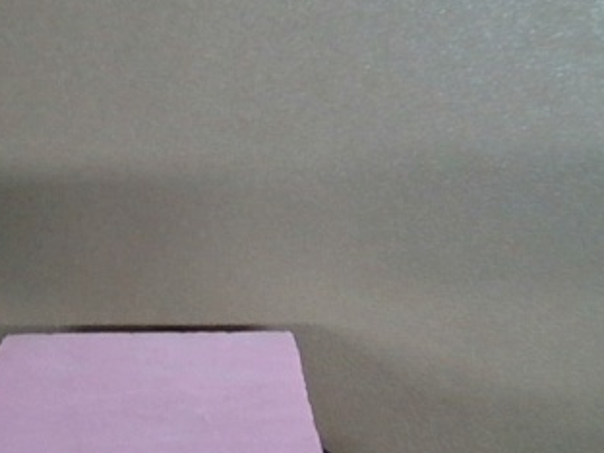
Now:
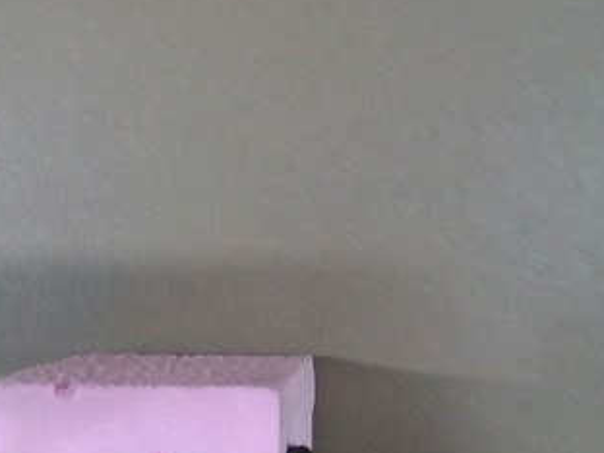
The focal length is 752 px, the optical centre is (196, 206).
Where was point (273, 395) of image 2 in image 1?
moved
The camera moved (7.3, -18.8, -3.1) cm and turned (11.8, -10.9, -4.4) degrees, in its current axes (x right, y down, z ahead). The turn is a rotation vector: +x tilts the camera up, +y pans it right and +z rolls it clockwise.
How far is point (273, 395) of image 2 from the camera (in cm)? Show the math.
In image 1: it moved, so can't triangulate
Depth by eye ≈ 13.3 cm
